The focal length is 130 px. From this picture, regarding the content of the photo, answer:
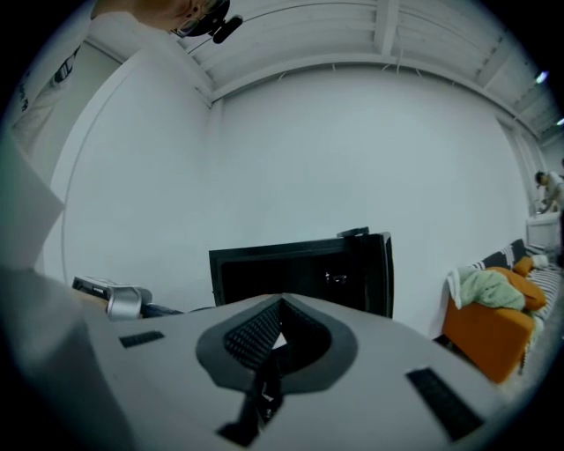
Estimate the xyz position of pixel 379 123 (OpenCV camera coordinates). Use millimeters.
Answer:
(709, -764, 708)

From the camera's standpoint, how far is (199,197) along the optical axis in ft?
3.136

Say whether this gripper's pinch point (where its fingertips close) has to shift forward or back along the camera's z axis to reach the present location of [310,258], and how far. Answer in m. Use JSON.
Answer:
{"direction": "forward", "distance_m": 0.174}

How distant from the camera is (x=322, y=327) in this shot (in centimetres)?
6.1

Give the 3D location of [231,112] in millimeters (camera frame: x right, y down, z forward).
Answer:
(-517, -1131, 1020)

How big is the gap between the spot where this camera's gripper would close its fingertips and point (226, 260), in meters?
0.228

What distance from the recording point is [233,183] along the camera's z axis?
92.9 cm

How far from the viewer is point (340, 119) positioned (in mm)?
781

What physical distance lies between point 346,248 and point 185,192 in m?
1.072

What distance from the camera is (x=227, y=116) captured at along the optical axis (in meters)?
1.019

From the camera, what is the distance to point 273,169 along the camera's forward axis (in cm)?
86.9

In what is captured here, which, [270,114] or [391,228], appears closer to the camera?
[391,228]

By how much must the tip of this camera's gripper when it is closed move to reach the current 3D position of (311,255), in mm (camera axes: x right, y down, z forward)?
(64, 8, 160)

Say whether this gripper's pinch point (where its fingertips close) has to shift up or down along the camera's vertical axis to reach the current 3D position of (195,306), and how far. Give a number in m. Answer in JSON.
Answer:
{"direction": "down", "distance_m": 0.500}

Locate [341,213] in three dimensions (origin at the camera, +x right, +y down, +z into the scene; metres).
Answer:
(0.345, -0.078, 0.753)

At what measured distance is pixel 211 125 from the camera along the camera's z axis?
40.44 inches

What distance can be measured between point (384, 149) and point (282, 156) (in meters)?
0.716

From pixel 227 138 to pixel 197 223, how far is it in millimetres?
765

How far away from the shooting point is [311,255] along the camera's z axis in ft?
0.871

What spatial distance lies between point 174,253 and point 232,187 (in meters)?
0.604

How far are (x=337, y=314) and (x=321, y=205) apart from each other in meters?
0.762

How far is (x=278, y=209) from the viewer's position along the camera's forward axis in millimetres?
841

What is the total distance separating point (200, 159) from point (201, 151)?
0.312 ft

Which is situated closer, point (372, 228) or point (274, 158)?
point (372, 228)
